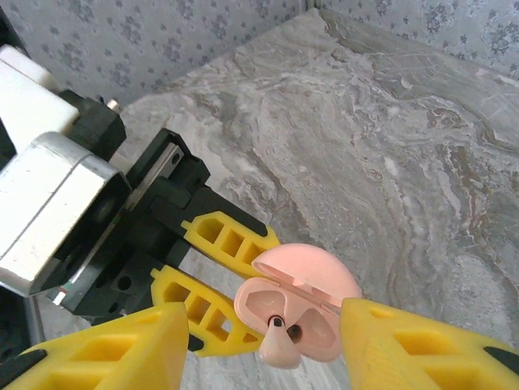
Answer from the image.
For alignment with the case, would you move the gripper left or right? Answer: Right.
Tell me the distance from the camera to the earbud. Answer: 0.116m.
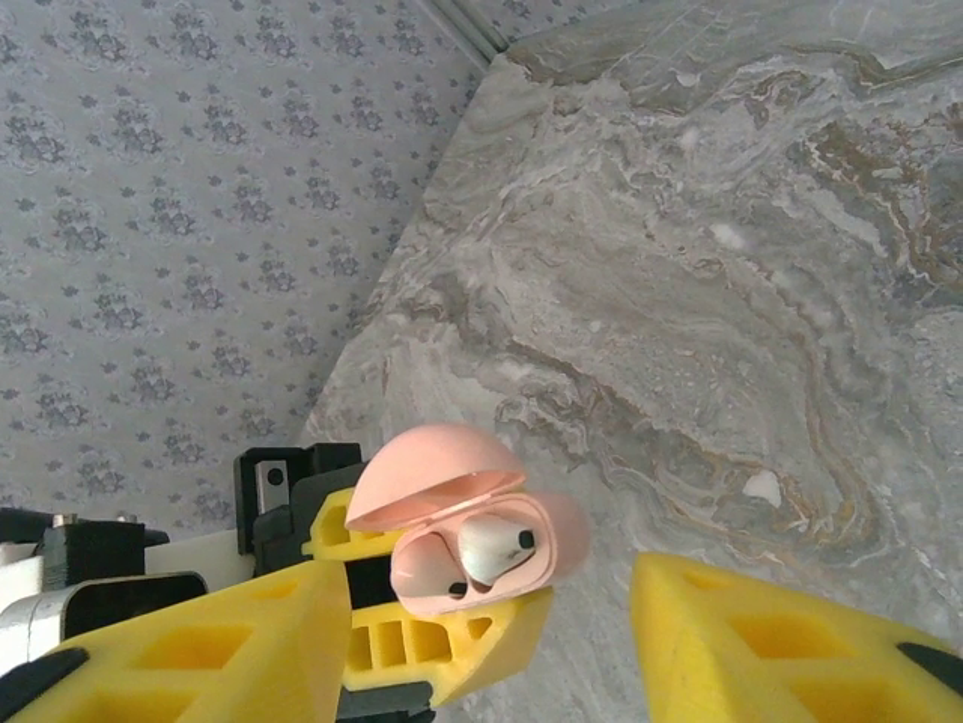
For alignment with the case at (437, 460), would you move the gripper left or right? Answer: Left.
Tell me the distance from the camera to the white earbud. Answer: 0.120m.
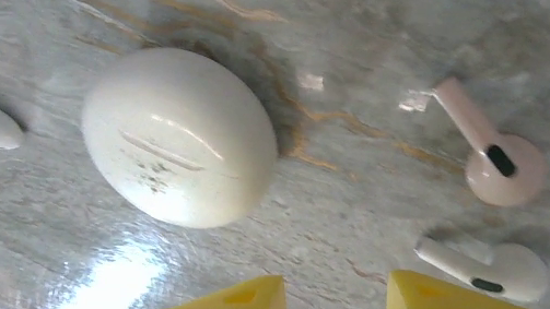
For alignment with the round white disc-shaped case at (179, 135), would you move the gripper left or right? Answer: Left.
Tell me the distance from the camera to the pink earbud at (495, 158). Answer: 0.097m.
